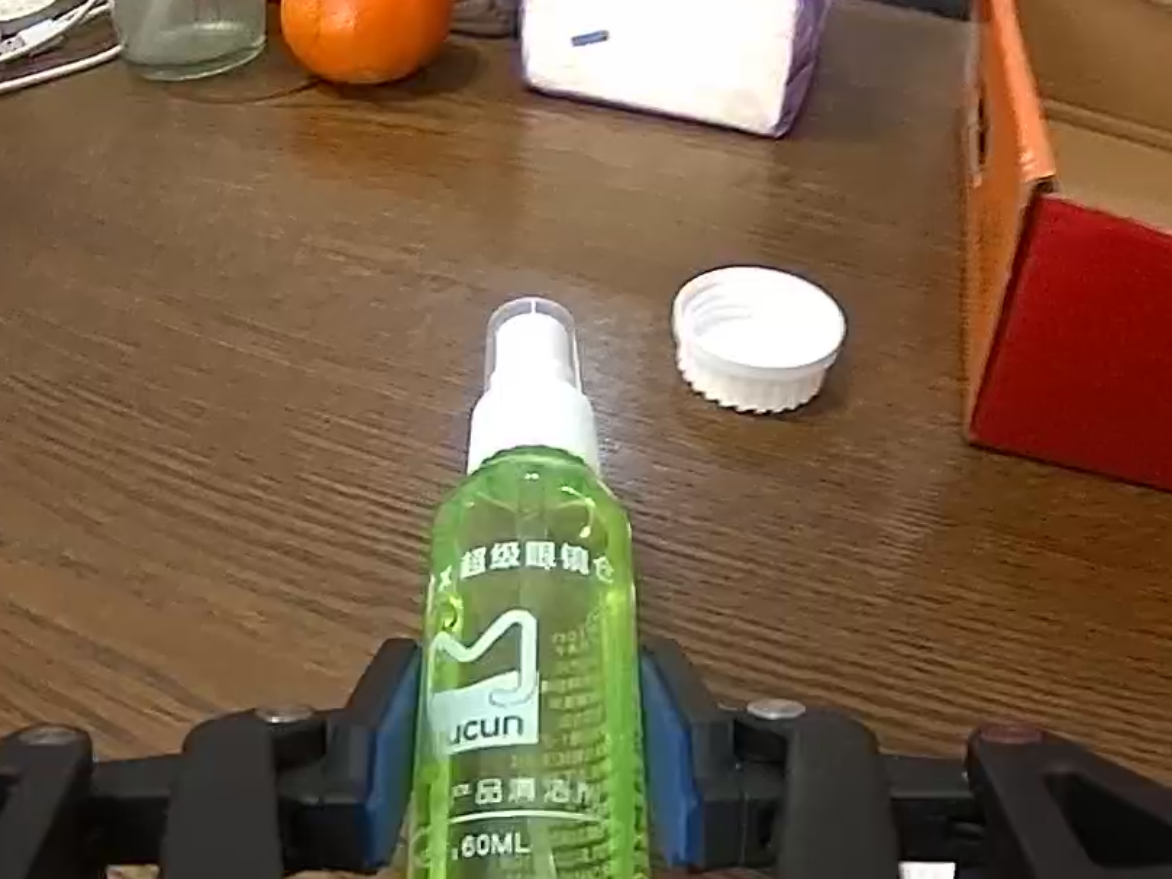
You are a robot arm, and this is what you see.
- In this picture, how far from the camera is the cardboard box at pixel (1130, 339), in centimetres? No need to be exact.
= 21
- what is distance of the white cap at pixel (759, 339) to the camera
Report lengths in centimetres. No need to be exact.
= 26
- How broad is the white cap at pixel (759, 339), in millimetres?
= 41
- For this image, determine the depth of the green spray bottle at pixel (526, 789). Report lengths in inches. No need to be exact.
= 5
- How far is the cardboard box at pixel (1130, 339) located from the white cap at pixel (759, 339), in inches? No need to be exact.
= 4
